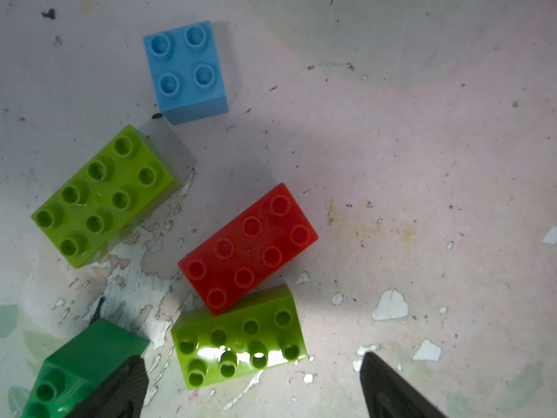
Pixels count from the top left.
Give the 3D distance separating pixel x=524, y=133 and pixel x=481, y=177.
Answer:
3.1cm
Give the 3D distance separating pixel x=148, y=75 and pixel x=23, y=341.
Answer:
15.6cm
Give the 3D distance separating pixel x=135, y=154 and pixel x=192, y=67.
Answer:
4.6cm
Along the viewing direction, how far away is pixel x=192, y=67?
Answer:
10.7cm
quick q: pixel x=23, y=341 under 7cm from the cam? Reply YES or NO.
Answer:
NO
